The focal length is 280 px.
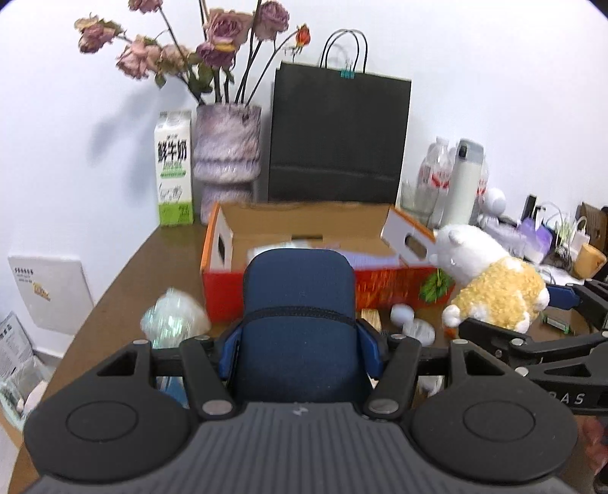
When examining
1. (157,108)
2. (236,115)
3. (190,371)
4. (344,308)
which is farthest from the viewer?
(157,108)

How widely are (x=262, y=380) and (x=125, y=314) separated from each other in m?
0.275

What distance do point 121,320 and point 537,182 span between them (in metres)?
1.111

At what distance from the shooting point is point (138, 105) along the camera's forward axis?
512 mm

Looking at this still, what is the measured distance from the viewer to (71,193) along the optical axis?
579 mm

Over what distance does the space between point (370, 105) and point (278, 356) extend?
1.627ft

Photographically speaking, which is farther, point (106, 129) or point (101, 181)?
point (101, 181)

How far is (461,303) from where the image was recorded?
16.4 cm

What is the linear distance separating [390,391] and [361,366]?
0.055m

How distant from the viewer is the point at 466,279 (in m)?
0.206

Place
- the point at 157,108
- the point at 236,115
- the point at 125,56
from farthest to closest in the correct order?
1. the point at 157,108
2. the point at 236,115
3. the point at 125,56

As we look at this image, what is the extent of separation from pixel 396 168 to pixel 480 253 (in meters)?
0.358

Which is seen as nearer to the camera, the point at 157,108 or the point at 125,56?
the point at 125,56

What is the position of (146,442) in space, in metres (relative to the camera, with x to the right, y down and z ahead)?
(-0.031, 0.038, 0.042)

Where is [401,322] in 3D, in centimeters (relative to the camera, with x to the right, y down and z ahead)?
(12.2, 8.2, 32.2)

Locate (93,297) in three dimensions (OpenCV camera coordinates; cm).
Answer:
(-67.5, 14.0, 73.4)

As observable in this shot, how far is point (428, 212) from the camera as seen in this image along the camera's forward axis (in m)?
0.568

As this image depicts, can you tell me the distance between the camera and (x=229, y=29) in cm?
30.2

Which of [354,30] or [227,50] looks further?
[354,30]

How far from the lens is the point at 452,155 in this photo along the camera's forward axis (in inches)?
23.28

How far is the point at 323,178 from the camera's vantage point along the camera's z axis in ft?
1.709

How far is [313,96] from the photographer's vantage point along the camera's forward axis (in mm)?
458

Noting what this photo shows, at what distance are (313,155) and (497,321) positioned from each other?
43.7 centimetres
